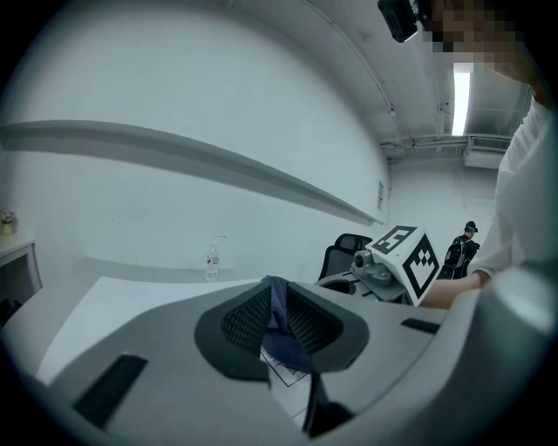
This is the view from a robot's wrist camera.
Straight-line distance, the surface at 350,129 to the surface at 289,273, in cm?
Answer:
189.5 centimetres
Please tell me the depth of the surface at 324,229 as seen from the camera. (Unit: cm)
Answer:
141.3 centimetres
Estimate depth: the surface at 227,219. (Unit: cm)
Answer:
82.3 centimetres
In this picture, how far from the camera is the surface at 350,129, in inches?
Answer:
54.7 inches
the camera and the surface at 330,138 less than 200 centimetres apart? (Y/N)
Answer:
Y
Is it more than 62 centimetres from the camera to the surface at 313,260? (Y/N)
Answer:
Y
